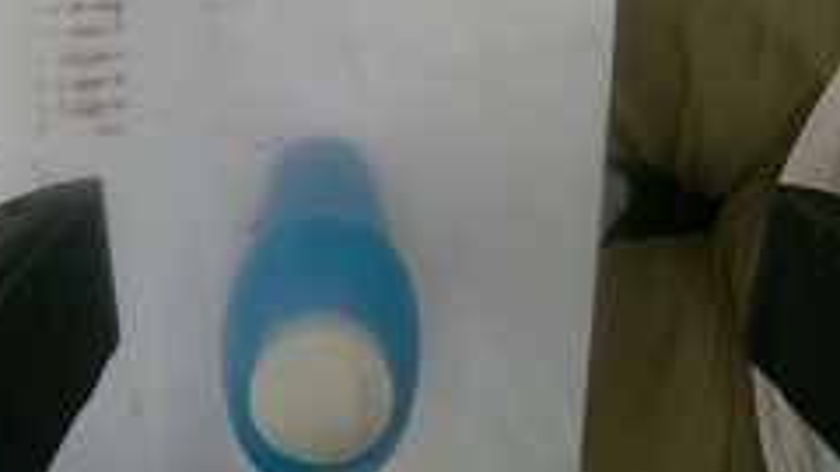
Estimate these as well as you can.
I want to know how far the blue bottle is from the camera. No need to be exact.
18 centimeters
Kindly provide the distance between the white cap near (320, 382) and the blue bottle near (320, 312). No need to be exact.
2 centimeters
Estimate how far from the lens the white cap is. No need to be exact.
16 centimeters
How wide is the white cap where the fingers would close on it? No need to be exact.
3 centimeters
